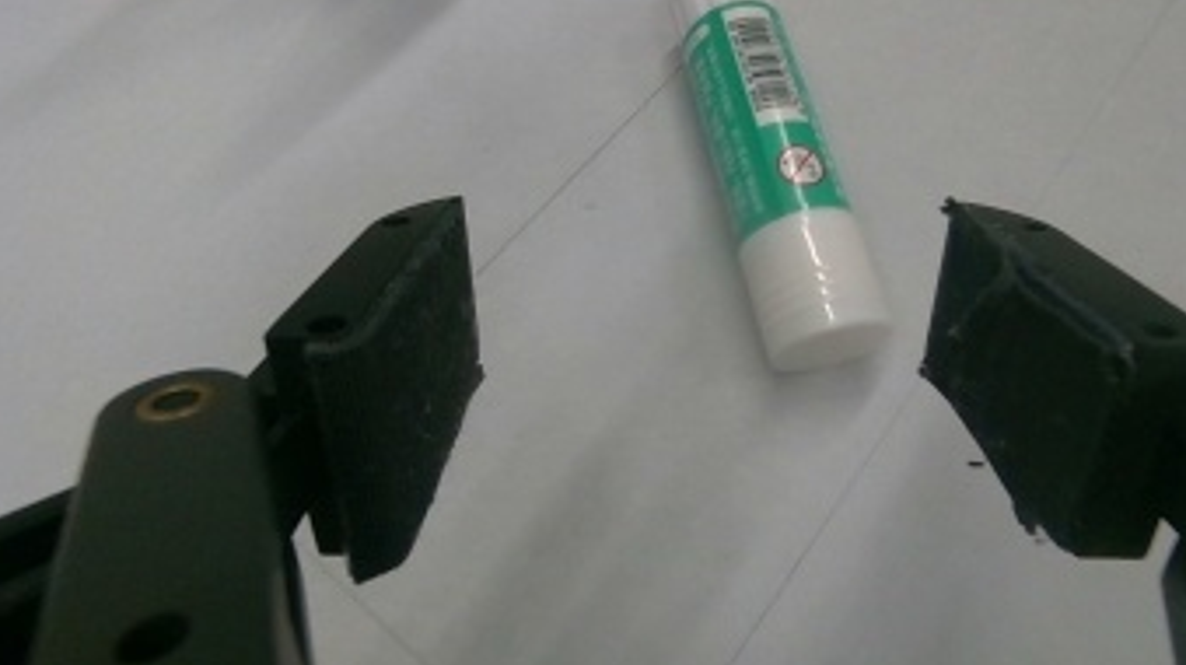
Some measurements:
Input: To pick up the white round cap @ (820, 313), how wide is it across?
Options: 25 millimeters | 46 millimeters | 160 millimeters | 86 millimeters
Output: 25 millimeters
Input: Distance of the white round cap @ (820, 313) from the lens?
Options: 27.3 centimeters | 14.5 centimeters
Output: 14.5 centimeters
